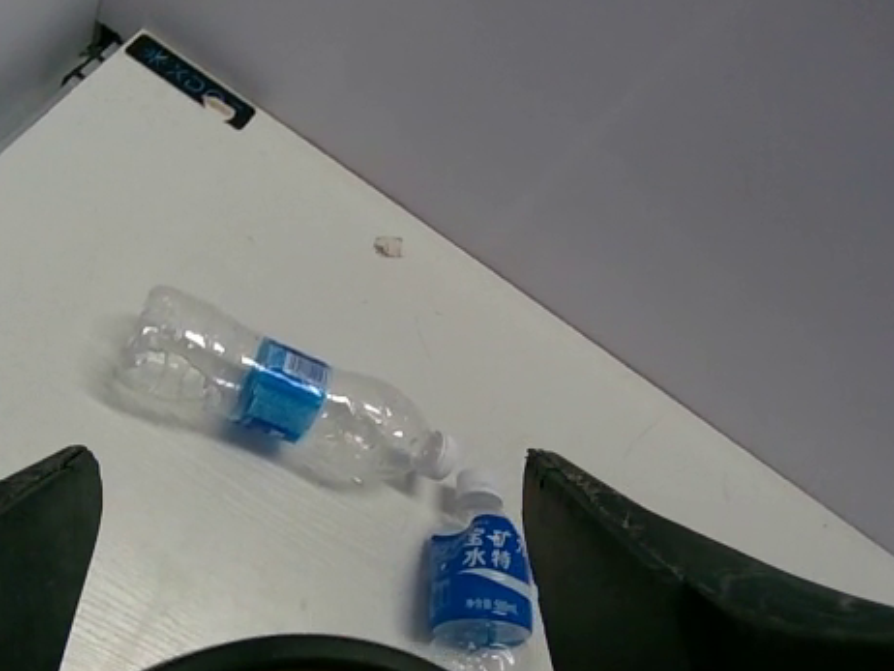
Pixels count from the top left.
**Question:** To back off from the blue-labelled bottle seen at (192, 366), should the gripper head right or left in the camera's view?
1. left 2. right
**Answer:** 2.

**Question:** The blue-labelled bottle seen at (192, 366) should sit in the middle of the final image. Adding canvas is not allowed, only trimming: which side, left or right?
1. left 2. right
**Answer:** 2.

